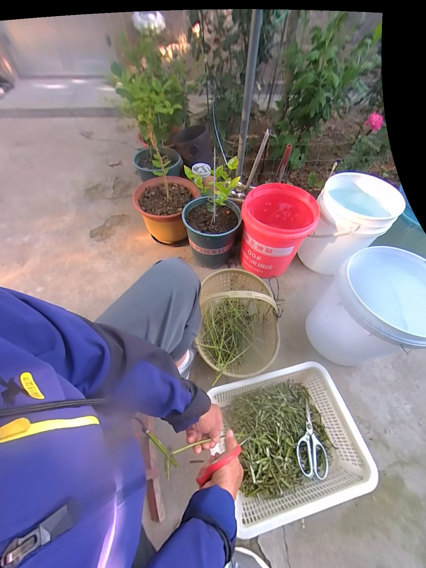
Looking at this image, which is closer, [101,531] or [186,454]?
[101,531]

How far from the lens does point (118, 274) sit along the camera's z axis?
108.4 centimetres

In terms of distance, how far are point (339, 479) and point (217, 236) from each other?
0.851m

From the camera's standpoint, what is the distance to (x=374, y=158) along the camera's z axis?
3.259 ft

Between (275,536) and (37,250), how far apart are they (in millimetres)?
1507

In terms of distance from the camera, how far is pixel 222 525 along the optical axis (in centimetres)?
32.3

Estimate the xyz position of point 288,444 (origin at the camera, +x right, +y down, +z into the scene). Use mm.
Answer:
(228, 484, 648)

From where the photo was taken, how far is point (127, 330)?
397mm

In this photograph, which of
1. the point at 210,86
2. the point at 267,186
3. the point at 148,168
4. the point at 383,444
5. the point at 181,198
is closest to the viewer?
the point at 383,444

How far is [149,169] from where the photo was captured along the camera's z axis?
114.8cm

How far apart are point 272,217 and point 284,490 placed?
1925mm

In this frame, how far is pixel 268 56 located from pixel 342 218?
136.7cm

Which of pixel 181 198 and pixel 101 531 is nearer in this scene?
pixel 101 531

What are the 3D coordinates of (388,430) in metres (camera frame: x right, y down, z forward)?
(0.590, 0.491, 0.720)

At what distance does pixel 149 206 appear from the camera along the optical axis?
3.265 feet

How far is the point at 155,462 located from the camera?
0.631 metres

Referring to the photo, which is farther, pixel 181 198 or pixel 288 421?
pixel 181 198

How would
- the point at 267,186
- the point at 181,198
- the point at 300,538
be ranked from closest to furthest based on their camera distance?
the point at 300,538, the point at 267,186, the point at 181,198

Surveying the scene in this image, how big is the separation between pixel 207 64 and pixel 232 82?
0.190 metres

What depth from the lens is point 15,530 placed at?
0.112m

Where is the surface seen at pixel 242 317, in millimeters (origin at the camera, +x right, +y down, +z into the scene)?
(119, 135, 874)

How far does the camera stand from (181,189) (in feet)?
3.488

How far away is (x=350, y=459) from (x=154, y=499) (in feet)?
1.878
